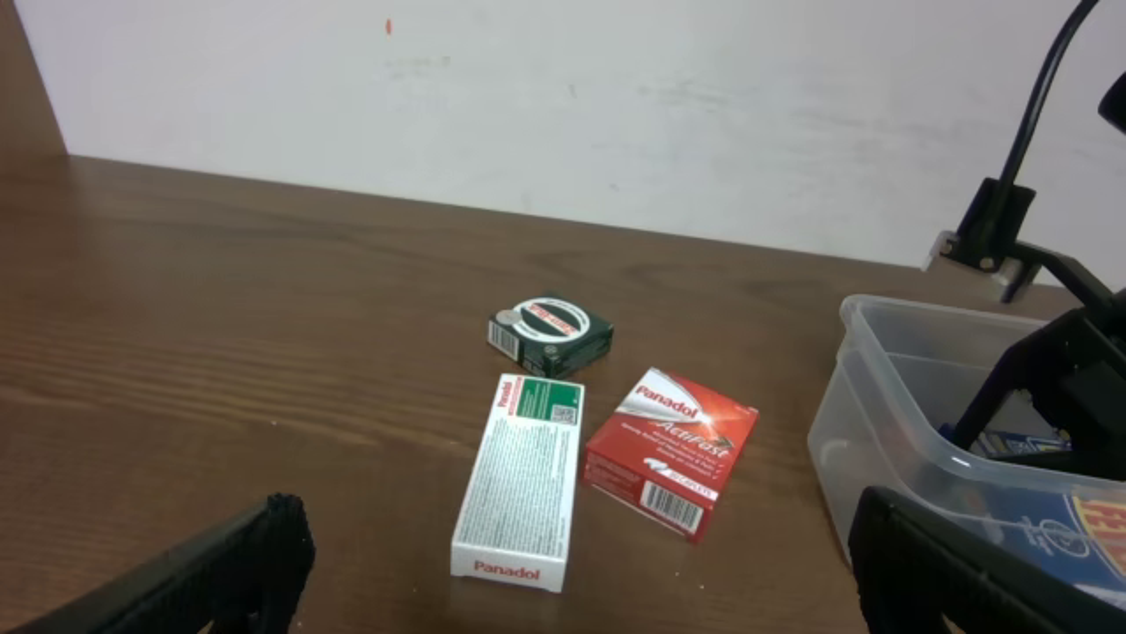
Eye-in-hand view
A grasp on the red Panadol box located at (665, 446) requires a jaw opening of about 2.7 inches.
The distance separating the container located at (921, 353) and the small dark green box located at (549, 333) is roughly 8.8 inches.
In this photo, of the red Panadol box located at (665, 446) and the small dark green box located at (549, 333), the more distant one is the small dark green box.
